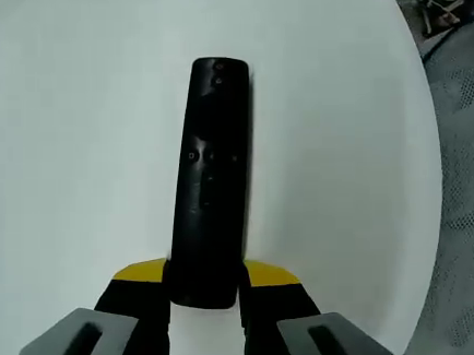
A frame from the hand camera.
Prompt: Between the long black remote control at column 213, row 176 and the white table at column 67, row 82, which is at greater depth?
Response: the white table

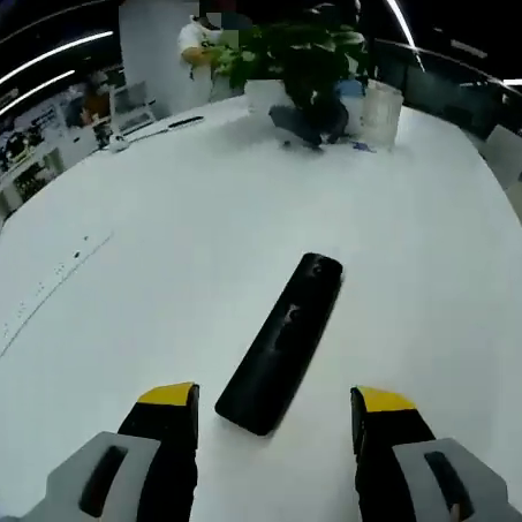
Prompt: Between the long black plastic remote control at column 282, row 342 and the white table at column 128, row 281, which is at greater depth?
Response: the white table

